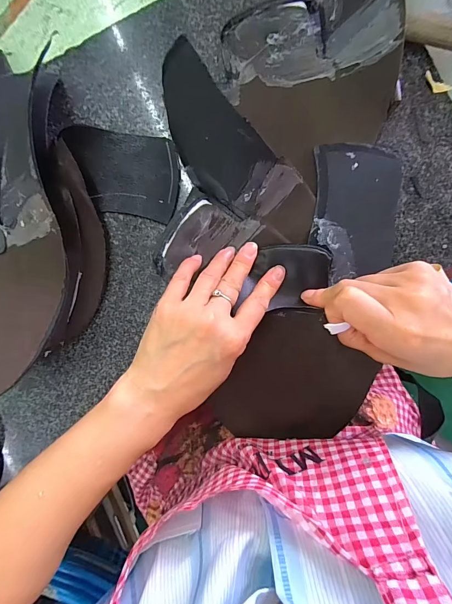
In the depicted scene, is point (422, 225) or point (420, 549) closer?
point (420, 549)

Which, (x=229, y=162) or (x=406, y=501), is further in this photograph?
(x=229, y=162)

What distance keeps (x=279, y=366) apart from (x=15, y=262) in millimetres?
230

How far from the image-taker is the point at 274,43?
277 millimetres

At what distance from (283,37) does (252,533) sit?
14.42 inches

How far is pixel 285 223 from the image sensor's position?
28.6cm

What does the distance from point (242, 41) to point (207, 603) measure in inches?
15.35

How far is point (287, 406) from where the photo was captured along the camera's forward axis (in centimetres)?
28.6

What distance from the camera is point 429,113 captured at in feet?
0.949

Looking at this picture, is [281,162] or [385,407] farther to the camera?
[385,407]

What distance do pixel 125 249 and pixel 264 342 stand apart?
152mm

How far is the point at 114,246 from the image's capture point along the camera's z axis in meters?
0.299

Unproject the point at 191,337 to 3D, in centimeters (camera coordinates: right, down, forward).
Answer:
(-2.4, 2.5, 22.7)

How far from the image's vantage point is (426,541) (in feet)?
0.569

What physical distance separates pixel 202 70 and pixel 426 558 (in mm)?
318

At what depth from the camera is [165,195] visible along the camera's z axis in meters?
0.293

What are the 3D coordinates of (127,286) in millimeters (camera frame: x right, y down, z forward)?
(-91, -15, 300)

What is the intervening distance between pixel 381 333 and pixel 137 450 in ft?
0.601

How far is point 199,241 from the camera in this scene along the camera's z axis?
0.932 feet

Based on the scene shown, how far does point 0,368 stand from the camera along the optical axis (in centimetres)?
24.5

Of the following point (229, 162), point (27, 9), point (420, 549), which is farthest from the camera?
point (27, 9)

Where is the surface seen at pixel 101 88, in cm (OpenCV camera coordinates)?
(-11.5, -19.6, 29.8)

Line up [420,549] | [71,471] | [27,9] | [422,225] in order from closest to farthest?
[420,549] → [71,471] → [422,225] → [27,9]
